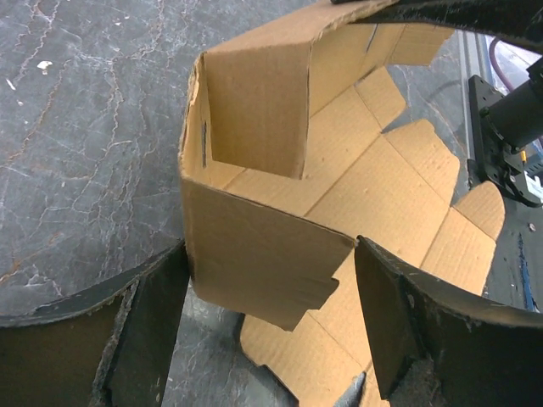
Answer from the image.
(1) Which lies at a shorter distance from the camera: the spot at column 428, row 83 or the spot at column 409, row 296? Tell me briefly.
Solution: Going with the spot at column 409, row 296.
(2) How far does the box at column 254, row 110 lie from the point of view of this shot? Tell me briefly.
Solution: 4.2 in or so.
(3) The spot at column 322, row 131 — depth? Tell me briefly.
Solution: Close to 10.6 in.
(4) Is the spot at column 452, row 19 nearer to the camera than the spot at column 278, row 205, or the other way round? Tell me briefly.
Solution: Closer: the spot at column 452, row 19
